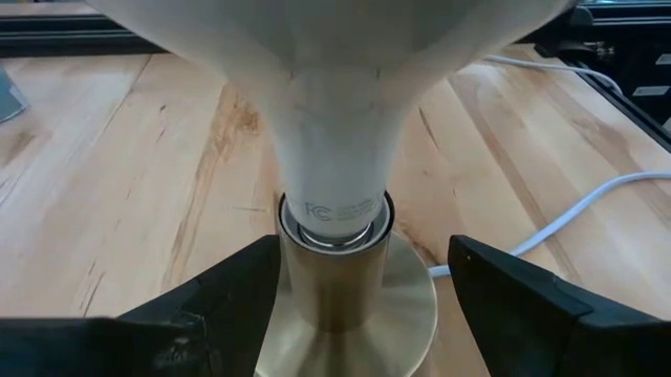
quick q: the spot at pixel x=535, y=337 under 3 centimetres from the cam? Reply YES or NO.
NO.

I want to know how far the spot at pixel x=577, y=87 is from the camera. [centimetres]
It's 32.8 centimetres away.

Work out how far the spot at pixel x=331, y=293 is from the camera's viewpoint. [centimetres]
Maybe 12.1 centimetres.

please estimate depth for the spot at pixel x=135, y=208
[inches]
Estimated at 8.6 inches.

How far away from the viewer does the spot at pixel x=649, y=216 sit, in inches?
That's 8.5 inches.

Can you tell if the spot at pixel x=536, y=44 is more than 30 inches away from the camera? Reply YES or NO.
NO.

